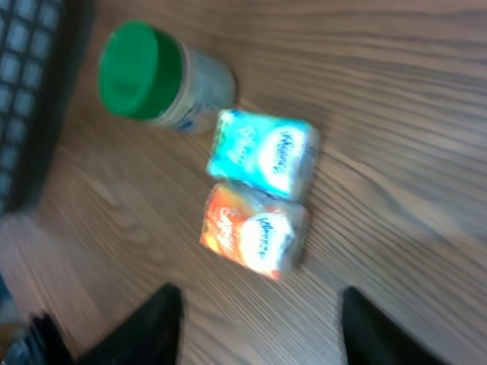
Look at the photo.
(1) how much to move the arm left or right and up or down so it lines up with the green-lidded jar near (166,86)
(Unit: meters) A rough figure will do. Return JSON. Count left and up as positive.
Solution: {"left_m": 0.07, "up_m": 0.04}
(2) Compute the distance along the gripper's forward axis from the finger tips to the teal packet near (266,146). (Unit: meters) A rough figure will do. Return JSON.
Solution: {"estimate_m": 0.13}
(3) 0.1 m forward along the gripper axis — would that still leave it short of the green-lidded jar near (166,86)? Return JSON.
Solution: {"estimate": true}
